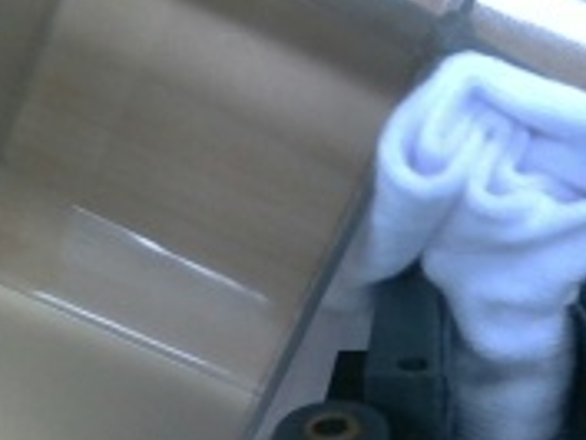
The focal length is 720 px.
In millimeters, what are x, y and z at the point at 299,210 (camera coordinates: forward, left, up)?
(129, -2, 2)

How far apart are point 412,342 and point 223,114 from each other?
6.4 cm

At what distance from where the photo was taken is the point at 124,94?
129 mm

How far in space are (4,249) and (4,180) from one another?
0.012m

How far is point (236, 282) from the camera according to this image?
0.434 ft

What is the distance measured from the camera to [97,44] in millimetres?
128

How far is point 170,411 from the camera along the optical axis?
13.6 centimetres

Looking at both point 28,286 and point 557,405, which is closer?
point 557,405

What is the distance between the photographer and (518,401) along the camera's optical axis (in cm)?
7.7

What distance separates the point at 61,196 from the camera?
133mm

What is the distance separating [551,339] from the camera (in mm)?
78

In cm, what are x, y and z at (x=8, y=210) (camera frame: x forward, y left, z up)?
(13.5, 4.7, 0.1)

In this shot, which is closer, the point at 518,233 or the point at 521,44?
the point at 518,233

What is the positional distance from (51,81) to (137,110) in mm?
14

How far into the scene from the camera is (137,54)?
12.7 cm
